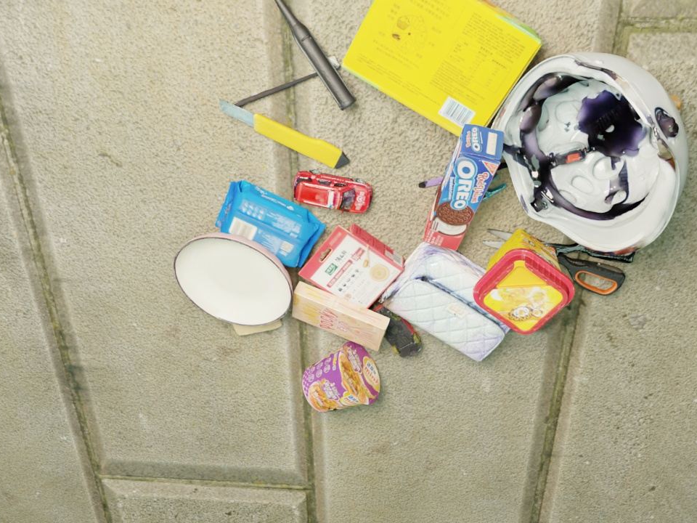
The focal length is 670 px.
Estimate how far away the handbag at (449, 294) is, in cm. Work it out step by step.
Opposite edges: (404, 264), (510, 329)
True size ~ 19.7 cm
Apparent size = sqrt((510 - 404)**2 + (329 - 264)**2) = 124 px
Depth = focal length * true size / apparent size = 670 * 19.7 / 124 = 106.4 cm
